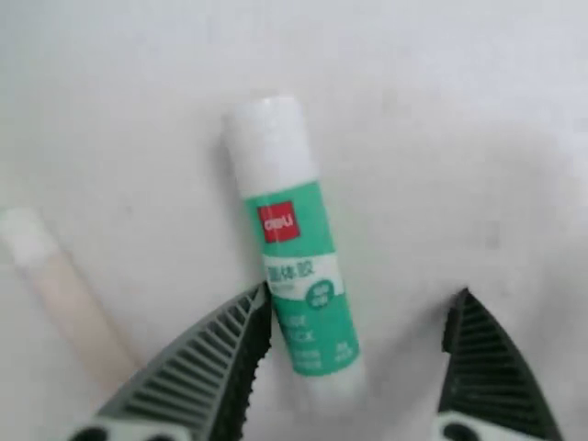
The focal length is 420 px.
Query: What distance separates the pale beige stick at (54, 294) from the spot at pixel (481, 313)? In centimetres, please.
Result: 13.7 centimetres
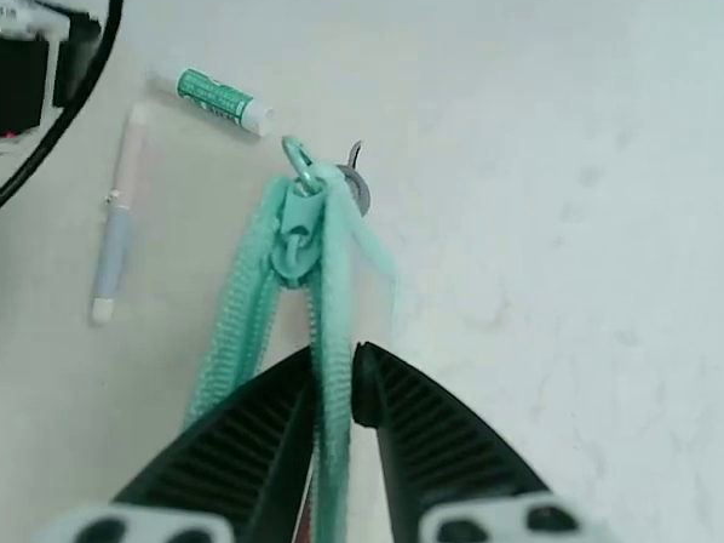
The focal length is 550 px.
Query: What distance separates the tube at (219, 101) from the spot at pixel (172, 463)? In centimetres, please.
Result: 29.4 centimetres
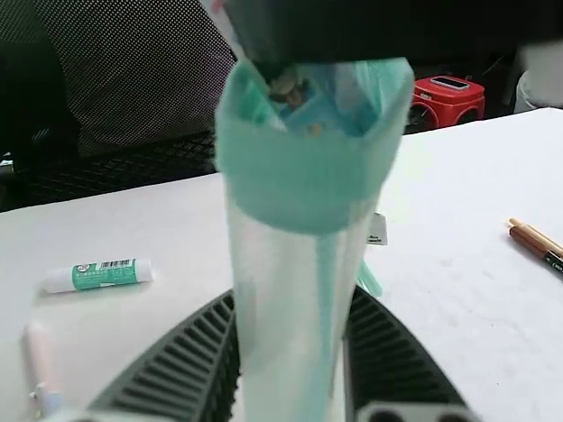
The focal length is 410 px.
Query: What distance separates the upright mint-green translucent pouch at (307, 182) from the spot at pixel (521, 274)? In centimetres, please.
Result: 35.2 centimetres
